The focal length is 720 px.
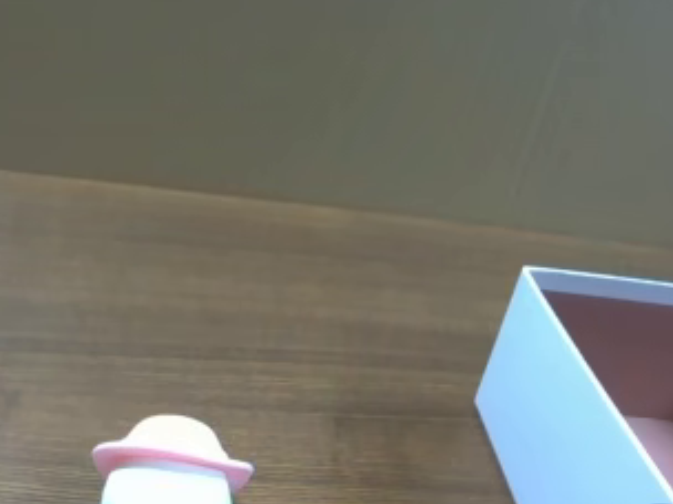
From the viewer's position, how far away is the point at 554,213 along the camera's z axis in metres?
0.662

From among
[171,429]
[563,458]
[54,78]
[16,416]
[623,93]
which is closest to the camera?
[171,429]

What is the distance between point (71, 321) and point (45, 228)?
0.399 feet

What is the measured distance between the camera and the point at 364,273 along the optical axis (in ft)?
1.762

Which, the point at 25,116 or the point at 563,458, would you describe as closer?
the point at 563,458

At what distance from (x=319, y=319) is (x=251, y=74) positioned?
0.718ft

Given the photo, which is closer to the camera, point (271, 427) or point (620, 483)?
point (620, 483)

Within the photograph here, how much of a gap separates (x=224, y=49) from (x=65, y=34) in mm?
121

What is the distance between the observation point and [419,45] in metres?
0.577

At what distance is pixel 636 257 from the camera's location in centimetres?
65.6

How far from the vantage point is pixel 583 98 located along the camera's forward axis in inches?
24.11

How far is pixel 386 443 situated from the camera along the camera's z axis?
374mm

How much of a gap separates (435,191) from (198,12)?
0.247m

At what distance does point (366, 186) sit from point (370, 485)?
0.331 m

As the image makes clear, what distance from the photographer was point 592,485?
0.277m

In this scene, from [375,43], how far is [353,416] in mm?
313

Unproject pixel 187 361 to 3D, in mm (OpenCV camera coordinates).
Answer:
(-86, 63, 405)

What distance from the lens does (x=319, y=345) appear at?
44.3cm

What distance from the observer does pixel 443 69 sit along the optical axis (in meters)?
0.588

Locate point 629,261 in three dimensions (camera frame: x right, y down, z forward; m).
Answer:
(0.255, 0.010, 0.643)

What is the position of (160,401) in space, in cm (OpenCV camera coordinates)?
(-9.3, 7.9, 37.0)

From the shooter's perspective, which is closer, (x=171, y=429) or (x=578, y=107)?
(x=171, y=429)

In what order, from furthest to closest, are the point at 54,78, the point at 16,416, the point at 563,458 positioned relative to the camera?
the point at 54,78, the point at 16,416, the point at 563,458
